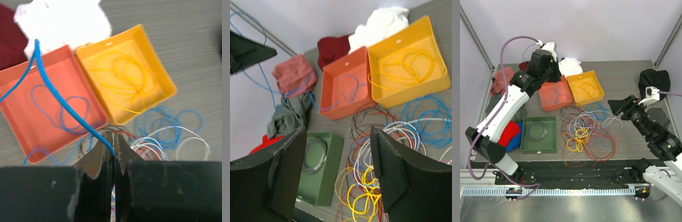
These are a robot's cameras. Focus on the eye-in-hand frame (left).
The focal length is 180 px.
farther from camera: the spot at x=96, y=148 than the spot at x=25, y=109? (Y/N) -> N.
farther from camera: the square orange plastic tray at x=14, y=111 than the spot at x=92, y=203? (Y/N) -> Y.
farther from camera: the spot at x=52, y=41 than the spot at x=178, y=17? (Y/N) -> N.
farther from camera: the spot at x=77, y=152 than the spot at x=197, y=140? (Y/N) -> N.
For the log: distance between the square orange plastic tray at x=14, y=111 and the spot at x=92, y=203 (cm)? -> 42.6 cm.
